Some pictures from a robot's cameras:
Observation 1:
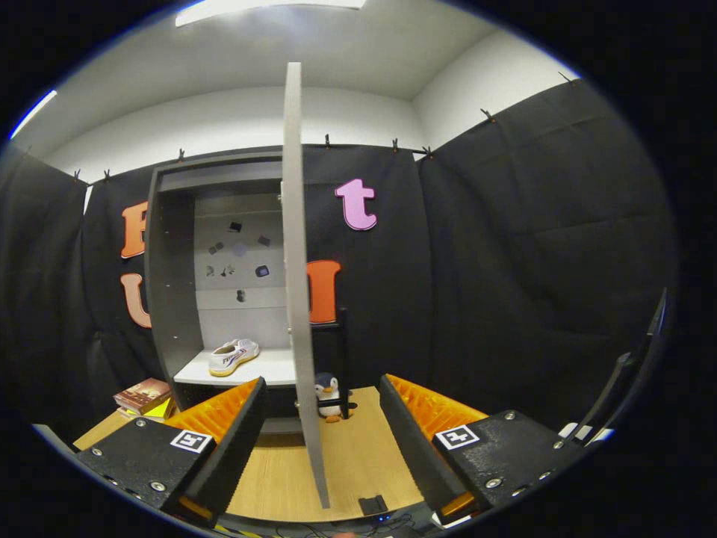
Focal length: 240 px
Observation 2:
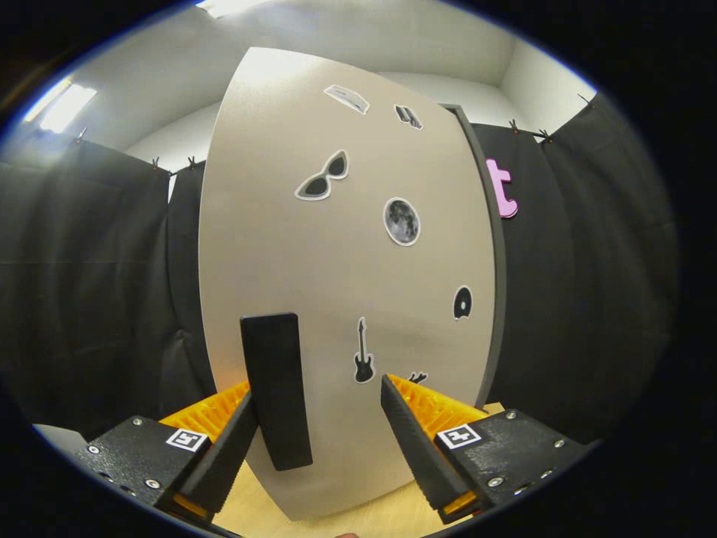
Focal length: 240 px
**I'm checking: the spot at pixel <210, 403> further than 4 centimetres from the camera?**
Yes.

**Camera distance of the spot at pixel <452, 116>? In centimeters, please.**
Approximately 30.8 centimetres.

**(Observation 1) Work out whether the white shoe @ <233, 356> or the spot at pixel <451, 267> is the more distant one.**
The spot at pixel <451, 267> is deeper.

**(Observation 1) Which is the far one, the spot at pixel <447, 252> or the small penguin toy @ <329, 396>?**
I think the spot at pixel <447, 252>.

